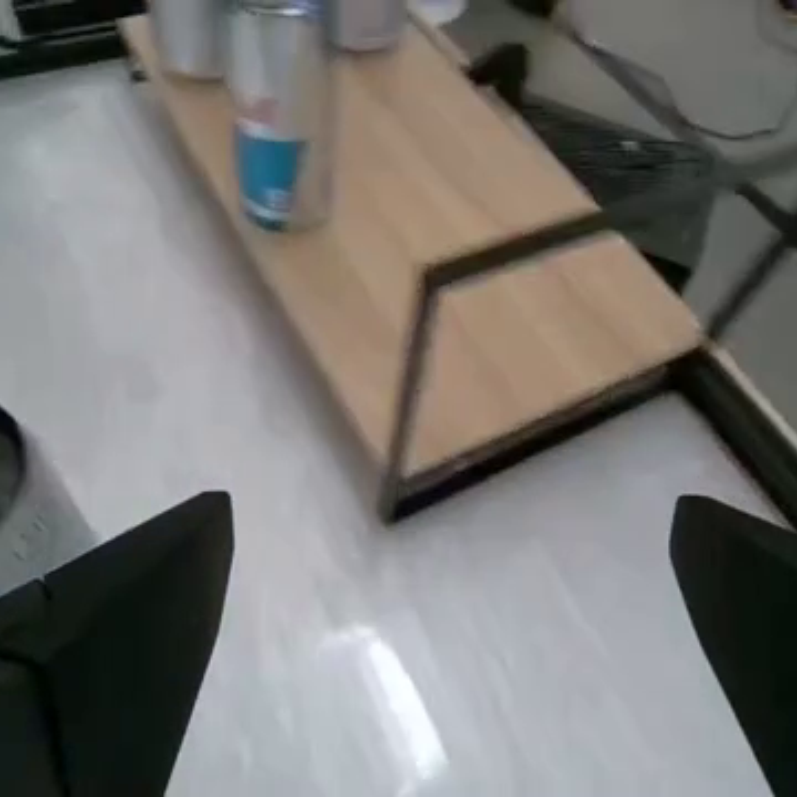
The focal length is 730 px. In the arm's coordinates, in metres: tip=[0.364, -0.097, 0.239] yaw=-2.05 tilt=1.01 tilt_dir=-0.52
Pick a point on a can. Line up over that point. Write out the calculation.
Can: pixel (280, 52)
Going straight down, the gripper lands at: (380, 790)
Error right in the image ≈ -0.057 m
Error up in the image ≈ 0.260 m
Image right, in the arm's axes = (cos(yaw), sin(yaw)) = (cos(-2.05), sin(-2.05)) = (-0.461, -0.887)
Image up, in the arm's axes = (-sin(yaw), cos(yaw)) = (0.887, -0.461)
Move = error right × image right + error up × image up = -0.057 × (-0.461, -0.887) + 0.260 × (0.887, -0.461) = (0.257, -0.069) m
New position = tip + move = (0.364, -0.097) + (0.257, -0.069) = (0.621, -0.166) m
Length of the move = √(0.257² + (-0.069)²) = 0.266 m
Lined up already (within 0.02 m)? 0.266 ≥ 0.02, so no
